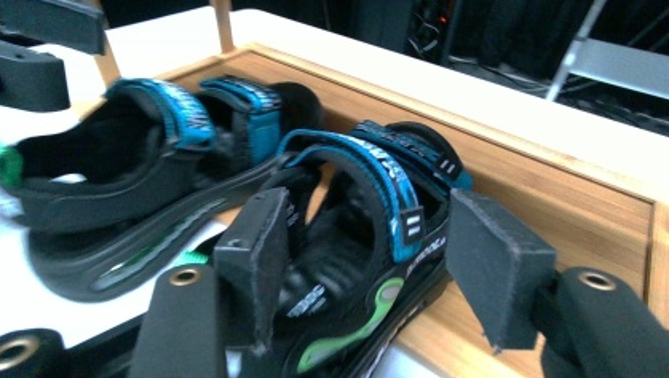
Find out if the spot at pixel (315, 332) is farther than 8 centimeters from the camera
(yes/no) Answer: Yes.
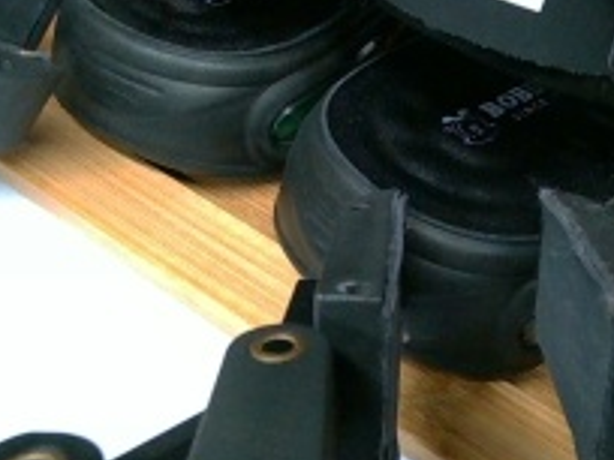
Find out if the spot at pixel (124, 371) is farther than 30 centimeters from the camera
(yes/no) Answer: No.
